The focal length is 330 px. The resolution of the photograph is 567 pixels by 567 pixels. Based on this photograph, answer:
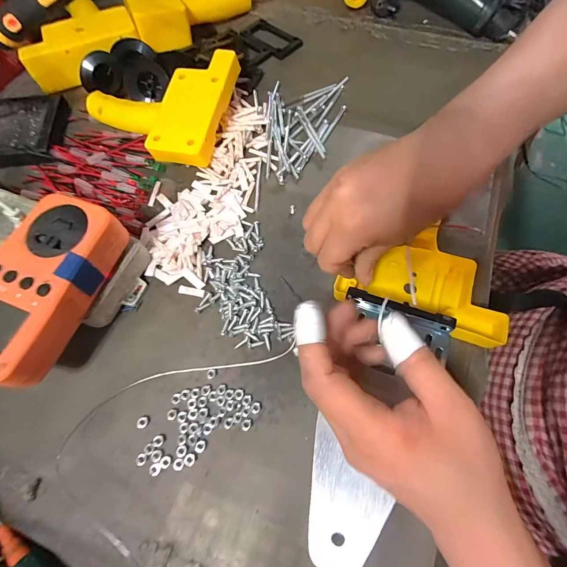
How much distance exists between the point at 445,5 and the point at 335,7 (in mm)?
142

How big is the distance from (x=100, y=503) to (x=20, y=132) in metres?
0.37

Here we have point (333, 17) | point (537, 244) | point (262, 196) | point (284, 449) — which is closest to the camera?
point (284, 449)

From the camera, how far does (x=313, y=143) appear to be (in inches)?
13.11

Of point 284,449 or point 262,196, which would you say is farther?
point 262,196

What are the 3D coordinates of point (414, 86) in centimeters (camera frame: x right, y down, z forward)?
(15.5, -23.4, 37.6)

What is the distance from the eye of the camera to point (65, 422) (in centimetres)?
24.8

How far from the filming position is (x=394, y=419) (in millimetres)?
153

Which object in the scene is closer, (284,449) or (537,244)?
(284,449)

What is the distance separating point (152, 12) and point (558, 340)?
0.52 metres

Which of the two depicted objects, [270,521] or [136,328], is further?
[136,328]

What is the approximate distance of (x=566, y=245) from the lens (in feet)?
3.85

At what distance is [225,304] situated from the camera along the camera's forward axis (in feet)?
0.89

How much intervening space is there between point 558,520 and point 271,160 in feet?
1.26

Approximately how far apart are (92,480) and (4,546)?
53 millimetres

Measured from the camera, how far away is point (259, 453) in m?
0.23

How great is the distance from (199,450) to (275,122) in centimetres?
31.1

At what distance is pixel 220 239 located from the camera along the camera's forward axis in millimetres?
298

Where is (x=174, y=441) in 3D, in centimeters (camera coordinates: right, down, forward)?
(-7.6, 11.0, 23.8)

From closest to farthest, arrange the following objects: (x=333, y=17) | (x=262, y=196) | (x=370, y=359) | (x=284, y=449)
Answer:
(x=370, y=359) < (x=284, y=449) < (x=262, y=196) < (x=333, y=17)

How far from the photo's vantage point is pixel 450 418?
15.3cm

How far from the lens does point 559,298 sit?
28.2cm

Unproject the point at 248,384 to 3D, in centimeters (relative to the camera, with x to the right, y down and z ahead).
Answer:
(-2.6, 7.5, 25.0)
